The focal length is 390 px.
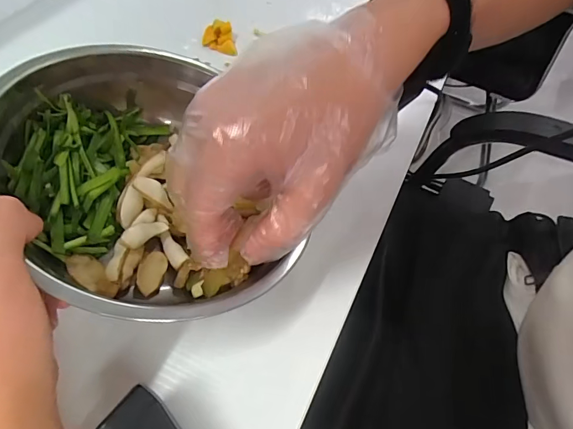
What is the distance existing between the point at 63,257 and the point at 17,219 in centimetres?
7.1

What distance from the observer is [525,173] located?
1.178m

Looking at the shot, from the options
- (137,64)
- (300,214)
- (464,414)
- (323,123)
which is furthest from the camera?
(464,414)

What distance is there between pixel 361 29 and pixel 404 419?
0.418 metres

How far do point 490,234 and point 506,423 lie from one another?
0.685ft

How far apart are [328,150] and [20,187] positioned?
6.91 inches

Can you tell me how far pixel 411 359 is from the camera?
45.9 cm

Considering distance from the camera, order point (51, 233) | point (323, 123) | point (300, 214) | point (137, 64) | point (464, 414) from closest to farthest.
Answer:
1. point (323, 123)
2. point (300, 214)
3. point (51, 233)
4. point (137, 64)
5. point (464, 414)

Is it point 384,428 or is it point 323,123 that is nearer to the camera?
point 323,123

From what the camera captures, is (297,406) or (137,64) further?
(137,64)

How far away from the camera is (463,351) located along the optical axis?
44.8cm

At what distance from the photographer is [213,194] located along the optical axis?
0.605 feet

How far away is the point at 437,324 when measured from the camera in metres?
0.459

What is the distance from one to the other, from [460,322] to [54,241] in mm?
418

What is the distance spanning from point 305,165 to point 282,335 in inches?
5.13

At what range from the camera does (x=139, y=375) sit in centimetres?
24.4

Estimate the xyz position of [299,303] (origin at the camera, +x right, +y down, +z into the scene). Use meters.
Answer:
(0.009, 0.062, 0.274)

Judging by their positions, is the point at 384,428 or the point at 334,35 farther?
the point at 384,428

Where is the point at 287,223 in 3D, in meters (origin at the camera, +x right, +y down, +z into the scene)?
(0.000, 0.004, 0.204)

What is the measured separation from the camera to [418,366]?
456mm

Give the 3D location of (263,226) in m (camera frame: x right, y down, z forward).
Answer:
(-0.012, 0.007, 0.209)

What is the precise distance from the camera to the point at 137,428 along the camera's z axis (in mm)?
186

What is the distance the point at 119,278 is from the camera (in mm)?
235
